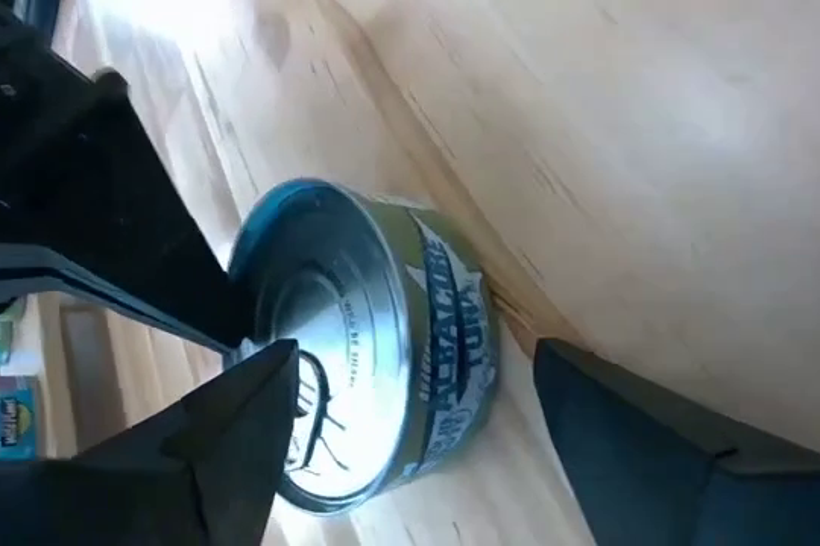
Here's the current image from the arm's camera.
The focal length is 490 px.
Input: Side of the green-labelled albacore tuna tin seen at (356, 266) with respect to the end effector: left or right?
(1) left
(2) right
Output: (1)
Input: Camera-to-green-labelled albacore tuna tin range?
(1) 12 cm
(2) 21 cm
(3) 7 cm
(4) 4 cm
Output: (1)
